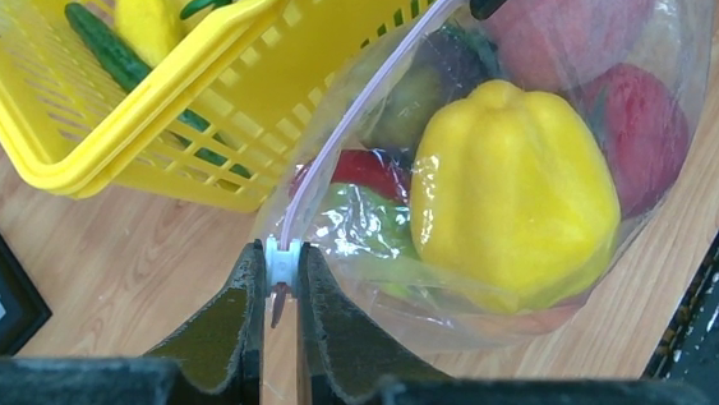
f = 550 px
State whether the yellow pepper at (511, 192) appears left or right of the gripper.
right
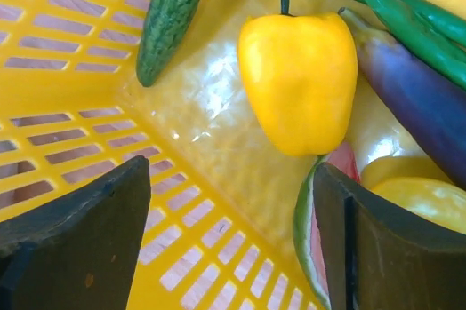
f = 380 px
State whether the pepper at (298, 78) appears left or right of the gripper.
right
